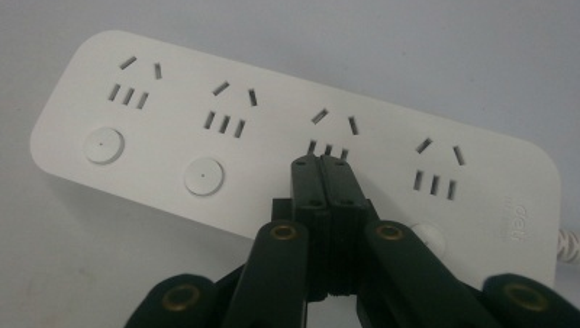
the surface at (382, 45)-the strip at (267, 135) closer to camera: The strip at (267, 135)
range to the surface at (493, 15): 6.9 inches
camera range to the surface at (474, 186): 4.6 inches
